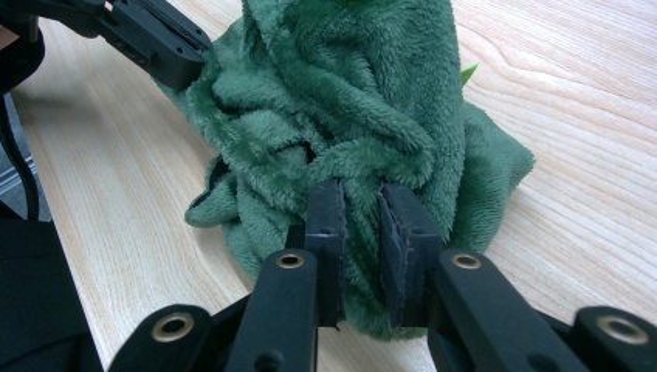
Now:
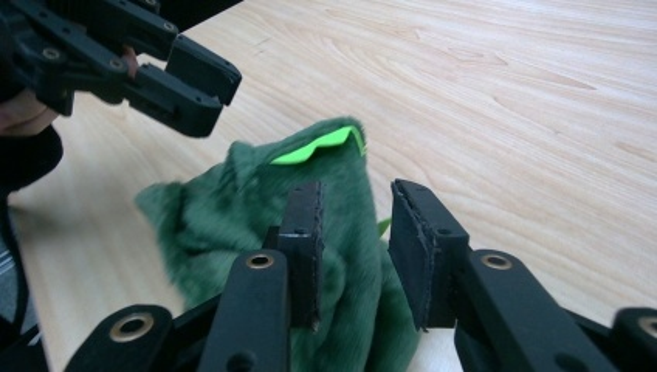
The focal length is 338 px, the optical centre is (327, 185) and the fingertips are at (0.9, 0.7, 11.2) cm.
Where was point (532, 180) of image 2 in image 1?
[638, 58]
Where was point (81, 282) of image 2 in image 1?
[98, 177]
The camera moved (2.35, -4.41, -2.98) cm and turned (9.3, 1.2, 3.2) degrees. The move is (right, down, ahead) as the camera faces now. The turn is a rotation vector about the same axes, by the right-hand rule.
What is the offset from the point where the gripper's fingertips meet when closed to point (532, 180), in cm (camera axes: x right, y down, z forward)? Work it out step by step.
In image 1: (638, 58)
Lens distortion: small
With the camera's turn undone = (638, 58) rotated by (-9.3, -1.2, -3.2) degrees = (605, 104)
Shift in y = 104 - 180 = -76 px
Pixels from centre = 104 - 185 = -81 px
Depth = (focal length × move down - pixels from centre × move ahead) / shift = (338 × (-4.41) - (-81) × (-2.98)) / (-76) = (-1490.58 - 241.38) / (-76) = -1731.96 / (-76) = 22.8 cm
Right of the camera = (x - centre x) × depth / focal length = (532 - 327) × 22.8 / 338 = 13.8 cm
Down from the camera = (y - centre y) × depth / focal length = (180 - 185) × 22.8 / 338 = -0.3 cm
From the fingertips = (right, down, depth) - fingertips = (13.8, -0.3, 22.8) - (0.9, 0.7, 11.2) = (12.9, -1.0, 11.6) cm
Would closing now pinch that exact spot? no
